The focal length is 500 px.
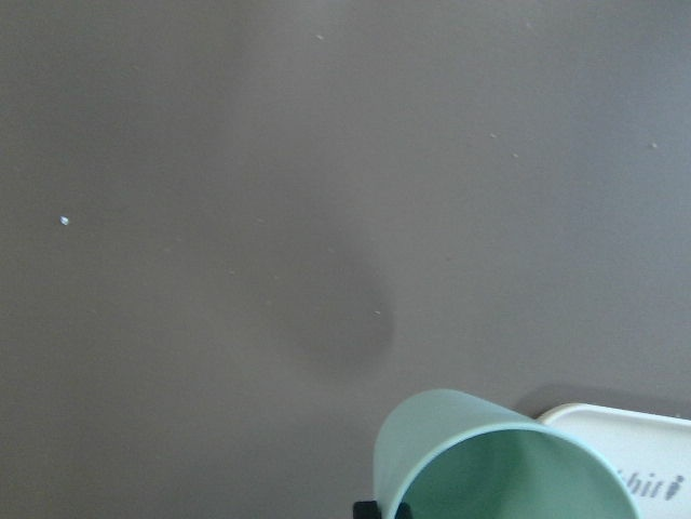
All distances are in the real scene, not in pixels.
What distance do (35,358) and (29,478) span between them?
60mm

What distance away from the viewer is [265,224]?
0.259 metres

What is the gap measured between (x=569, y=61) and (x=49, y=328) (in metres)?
0.308

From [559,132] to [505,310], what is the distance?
4.11 inches

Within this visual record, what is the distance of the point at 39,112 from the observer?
239 millimetres

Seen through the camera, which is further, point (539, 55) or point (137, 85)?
point (539, 55)

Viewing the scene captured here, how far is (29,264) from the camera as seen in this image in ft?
0.792

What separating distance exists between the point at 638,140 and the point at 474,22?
117mm

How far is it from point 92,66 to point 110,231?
0.080 meters

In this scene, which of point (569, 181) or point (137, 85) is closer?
point (137, 85)

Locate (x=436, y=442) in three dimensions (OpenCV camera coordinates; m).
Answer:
(0.034, 0.068, 0.190)

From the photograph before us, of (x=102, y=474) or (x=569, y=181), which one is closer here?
(x=102, y=474)

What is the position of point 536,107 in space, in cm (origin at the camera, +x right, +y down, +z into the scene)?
(10.5, -8.6, 27.9)

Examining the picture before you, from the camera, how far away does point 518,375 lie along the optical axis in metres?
0.284

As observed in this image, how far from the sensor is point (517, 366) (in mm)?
284

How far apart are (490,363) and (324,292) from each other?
0.336 feet

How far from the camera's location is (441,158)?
0.271m

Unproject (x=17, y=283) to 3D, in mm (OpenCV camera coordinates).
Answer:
(-158, 10, 241)

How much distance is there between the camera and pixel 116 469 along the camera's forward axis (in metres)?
0.253

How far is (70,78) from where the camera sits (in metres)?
0.240

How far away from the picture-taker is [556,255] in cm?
28.5
